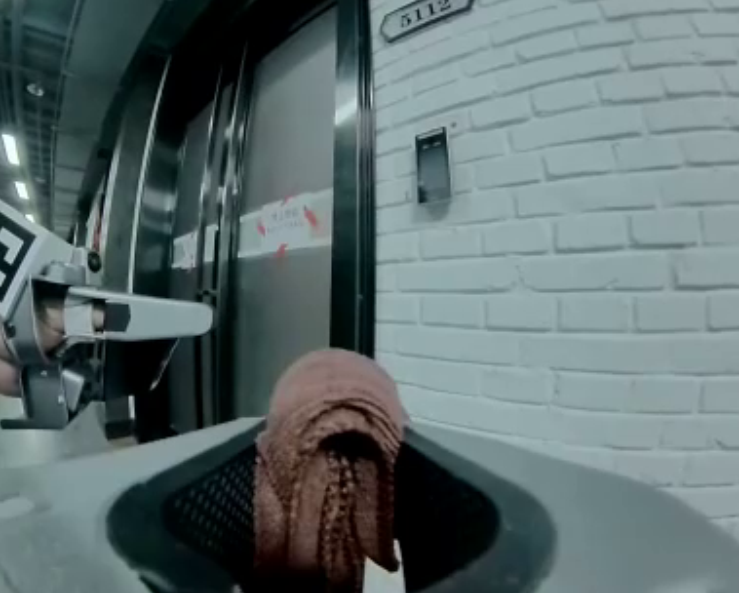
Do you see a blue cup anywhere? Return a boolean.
false
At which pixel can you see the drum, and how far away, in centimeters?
This photo doesn't show any drum.
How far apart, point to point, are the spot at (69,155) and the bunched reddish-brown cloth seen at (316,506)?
approximately 491.2cm
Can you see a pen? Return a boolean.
false
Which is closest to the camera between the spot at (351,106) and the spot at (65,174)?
the spot at (351,106)
